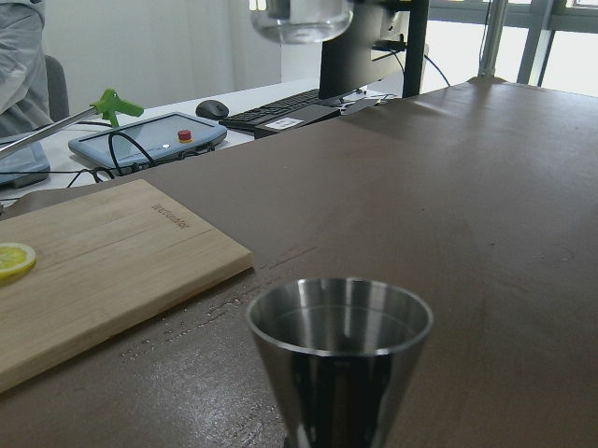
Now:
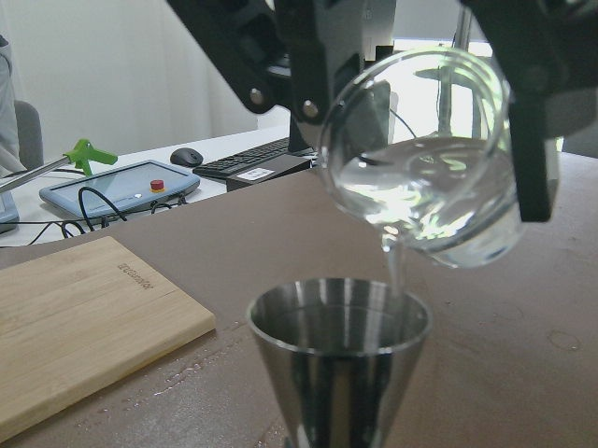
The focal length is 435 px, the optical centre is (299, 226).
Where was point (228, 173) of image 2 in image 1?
[255, 124]
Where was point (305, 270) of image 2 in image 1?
[341, 212]
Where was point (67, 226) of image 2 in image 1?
[99, 173]
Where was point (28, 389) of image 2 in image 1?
[72, 319]
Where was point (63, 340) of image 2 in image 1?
[103, 274]
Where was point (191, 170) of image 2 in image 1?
[217, 122]
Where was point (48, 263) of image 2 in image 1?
[83, 204]
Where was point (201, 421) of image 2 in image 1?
[244, 351]
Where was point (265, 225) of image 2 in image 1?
[298, 170]
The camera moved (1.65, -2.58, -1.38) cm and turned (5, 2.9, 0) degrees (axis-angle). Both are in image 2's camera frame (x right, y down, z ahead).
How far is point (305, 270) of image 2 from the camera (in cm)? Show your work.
In image 1: (341, 212)
Lens distortion: small
Without the rotation = (341, 212) rotated by (-5, -2.9, 0) degrees = (319, 250)
Disparity in y = 250 − 270 = -20 px
Pixels from centre = 250 − 226 = 24 px
Depth = (focal length × move down − pixels from centre × move ahead) ÷ disparity = (435 × (-2.58) − 24 × (-1.38)) ÷ (-20) = (-1122.3 − (-33.12)) ÷ (-20) = -1089.18 ÷ (-20) = 54.5 cm
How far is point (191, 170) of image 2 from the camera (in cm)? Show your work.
In image 1: (217, 122)
Lens distortion: small
Without the rotation = (217, 122) rotated by (-5, -2.9, 0) degrees = (196, 161)
Disparity in y = 161 − 170 = -9 px, too small to triangulate
Depth ≈ 119.0 cm
